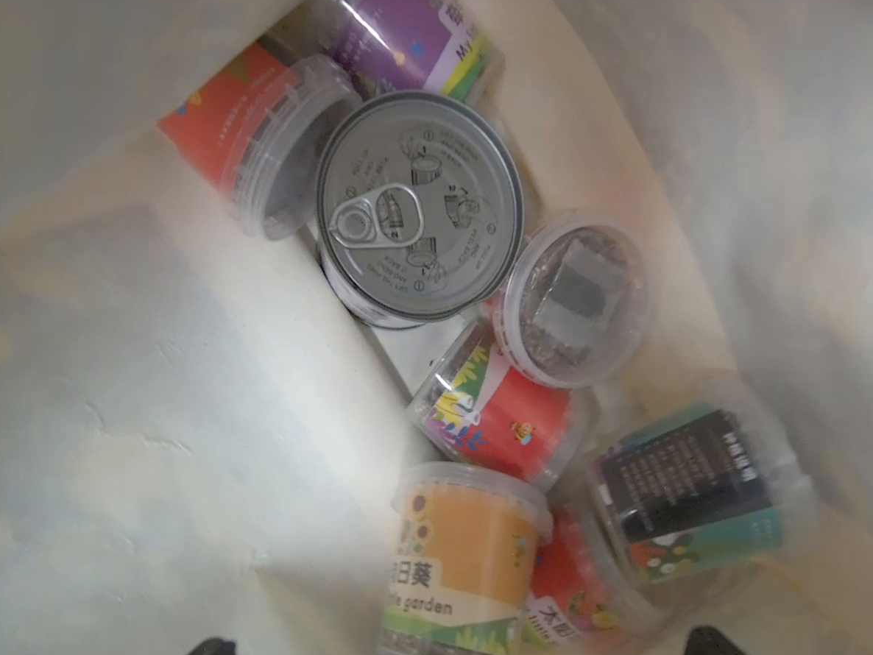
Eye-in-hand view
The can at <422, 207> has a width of 7.6 centimeters.
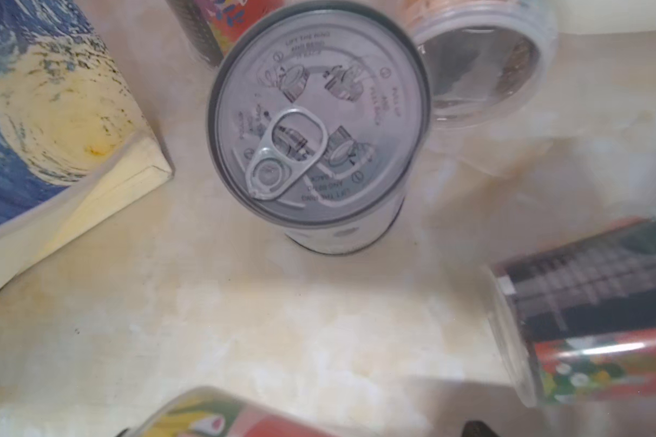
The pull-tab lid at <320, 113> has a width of 7.4 centimeters.
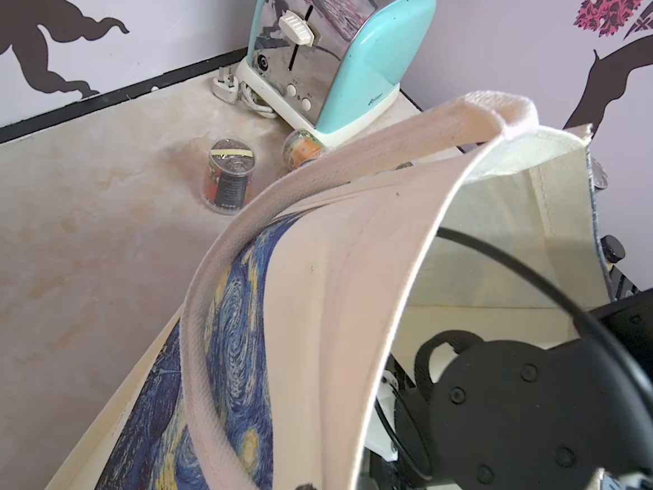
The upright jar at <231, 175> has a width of 4.9 centimeters.
